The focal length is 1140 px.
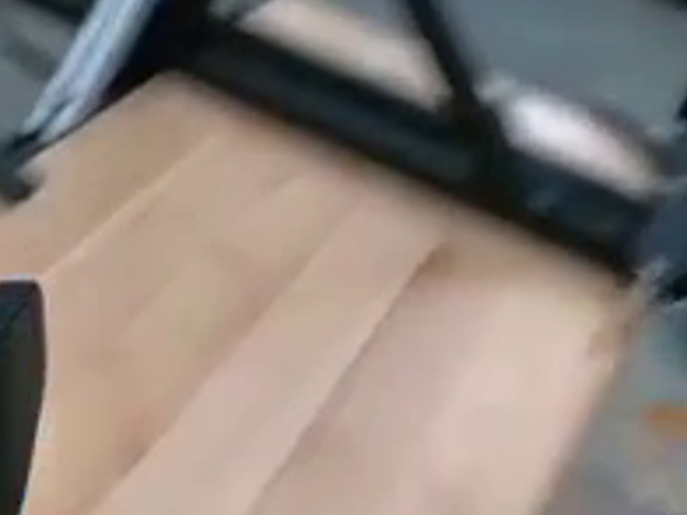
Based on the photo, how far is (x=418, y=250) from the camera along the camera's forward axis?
60.6cm

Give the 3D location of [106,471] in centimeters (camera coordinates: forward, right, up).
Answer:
(43.2, -8.9, -7.9)

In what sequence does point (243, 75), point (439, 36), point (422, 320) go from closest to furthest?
1. point (422, 320)
2. point (439, 36)
3. point (243, 75)

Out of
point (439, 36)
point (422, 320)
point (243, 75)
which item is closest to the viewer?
point (422, 320)

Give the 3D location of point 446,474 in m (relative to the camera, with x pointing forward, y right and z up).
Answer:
(0.482, 0.042, -0.088)

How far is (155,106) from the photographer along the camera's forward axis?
650 millimetres

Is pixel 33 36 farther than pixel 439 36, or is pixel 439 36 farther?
pixel 33 36

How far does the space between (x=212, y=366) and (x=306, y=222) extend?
0.129m

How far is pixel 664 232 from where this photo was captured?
0.634 m

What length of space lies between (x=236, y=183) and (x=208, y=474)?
0.676 ft

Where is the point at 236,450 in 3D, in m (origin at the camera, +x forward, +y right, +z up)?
(0.461, -0.043, -0.076)

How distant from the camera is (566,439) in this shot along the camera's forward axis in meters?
0.520

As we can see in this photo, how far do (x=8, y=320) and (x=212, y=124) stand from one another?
56.3 cm

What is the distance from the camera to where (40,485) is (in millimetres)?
420

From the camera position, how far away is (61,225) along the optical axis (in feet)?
1.768

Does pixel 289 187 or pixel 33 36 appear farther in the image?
pixel 33 36

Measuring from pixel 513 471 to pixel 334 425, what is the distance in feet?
0.257

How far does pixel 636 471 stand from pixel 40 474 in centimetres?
21.3

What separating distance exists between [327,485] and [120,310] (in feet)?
0.400

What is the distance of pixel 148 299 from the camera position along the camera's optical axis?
0.516 metres

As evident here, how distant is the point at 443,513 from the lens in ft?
1.527

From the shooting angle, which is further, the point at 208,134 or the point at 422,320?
the point at 208,134

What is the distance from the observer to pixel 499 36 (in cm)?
283.6
